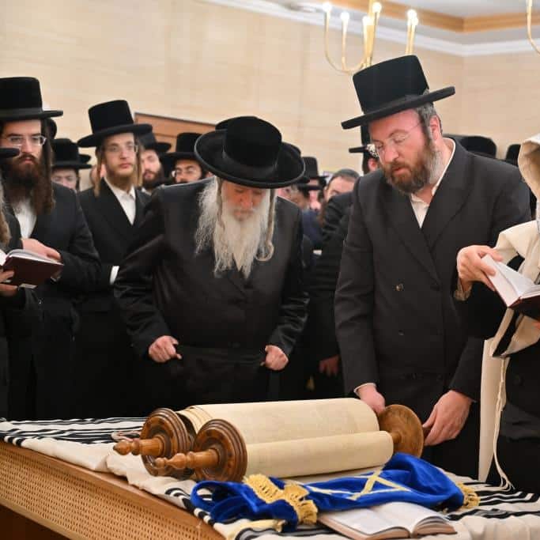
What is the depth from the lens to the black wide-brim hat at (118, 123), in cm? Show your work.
Opposite edges: (77, 144), (150, 125)
Physical size across the view ≈ 31.5 cm
Apparent size = √((150 − 77)² + (144 − 125)²) = 75 px
Focal length ≈ 1260 px
Distance = focal length × physical size / apparent size = 1260 × 31.5 / 75 = 529.2 cm
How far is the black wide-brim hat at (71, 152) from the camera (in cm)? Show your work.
Opposite edges: (52, 157), (90, 157)
Physical size across the view ≈ 20.7 cm
Apparent size = 90 − 52 = 38 px
Distance = focal length × physical size / apparent size = 1260 × 20.7 / 38 = 686.4 cm
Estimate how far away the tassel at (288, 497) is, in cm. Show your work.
Opposite edges: (246, 478), (315, 523)
Physical size across the view ≈ 16.7 cm
Apparent size = √((315 − 246)² + (523 − 478)²) = 82 px
Distance = focal length × physical size / apparent size = 1260 × 16.7 / 82 = 256.6 cm
